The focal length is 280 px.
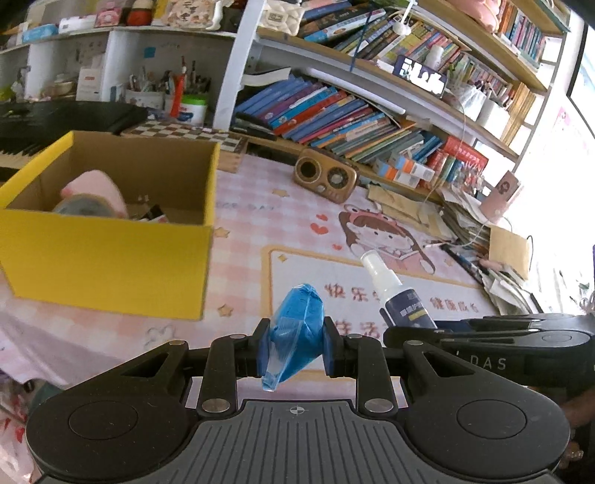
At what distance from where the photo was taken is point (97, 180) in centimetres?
27.1

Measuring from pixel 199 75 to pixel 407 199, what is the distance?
0.771 m

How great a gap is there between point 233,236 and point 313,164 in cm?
27.5

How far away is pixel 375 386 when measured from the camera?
67 millimetres

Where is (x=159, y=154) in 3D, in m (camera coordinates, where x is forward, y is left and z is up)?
(0.338, 0.197, 0.145)

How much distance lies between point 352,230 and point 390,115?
43.7 cm

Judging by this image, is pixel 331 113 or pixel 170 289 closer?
pixel 170 289

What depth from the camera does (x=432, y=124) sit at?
0.798 metres

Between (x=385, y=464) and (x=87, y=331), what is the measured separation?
28.1 cm

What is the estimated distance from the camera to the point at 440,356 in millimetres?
81

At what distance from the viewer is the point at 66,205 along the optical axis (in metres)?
0.209

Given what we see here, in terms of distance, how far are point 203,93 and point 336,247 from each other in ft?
2.216

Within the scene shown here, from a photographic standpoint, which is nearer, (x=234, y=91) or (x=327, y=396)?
(x=327, y=396)

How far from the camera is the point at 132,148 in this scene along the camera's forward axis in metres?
0.320

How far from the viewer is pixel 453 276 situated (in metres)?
0.529

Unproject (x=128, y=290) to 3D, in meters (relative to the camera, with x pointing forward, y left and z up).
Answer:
(0.222, 0.159, -0.031)

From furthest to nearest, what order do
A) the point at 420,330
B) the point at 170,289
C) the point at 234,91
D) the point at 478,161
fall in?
1. the point at 478,161
2. the point at 234,91
3. the point at 170,289
4. the point at 420,330

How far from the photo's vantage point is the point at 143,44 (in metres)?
0.643

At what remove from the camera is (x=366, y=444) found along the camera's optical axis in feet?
0.153

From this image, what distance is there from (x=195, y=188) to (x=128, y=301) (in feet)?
0.693

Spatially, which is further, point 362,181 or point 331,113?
point 362,181

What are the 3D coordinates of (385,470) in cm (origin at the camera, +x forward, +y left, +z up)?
(3.9, -1.6, -4.0)

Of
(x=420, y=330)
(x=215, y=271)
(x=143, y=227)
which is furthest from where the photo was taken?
(x=215, y=271)
